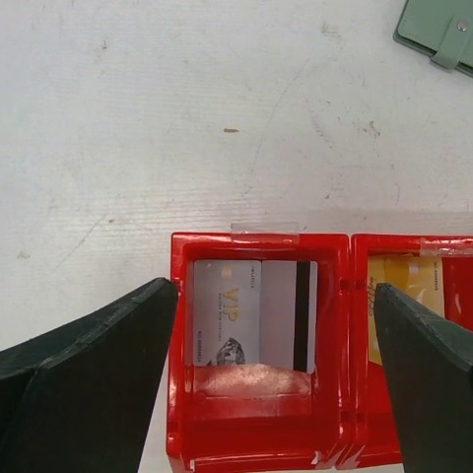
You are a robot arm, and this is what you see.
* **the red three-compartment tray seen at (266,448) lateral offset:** 10 mm left.
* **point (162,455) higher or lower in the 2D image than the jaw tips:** Lower.
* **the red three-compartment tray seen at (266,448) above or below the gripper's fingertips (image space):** Below.
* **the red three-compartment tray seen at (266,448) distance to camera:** 315 mm.
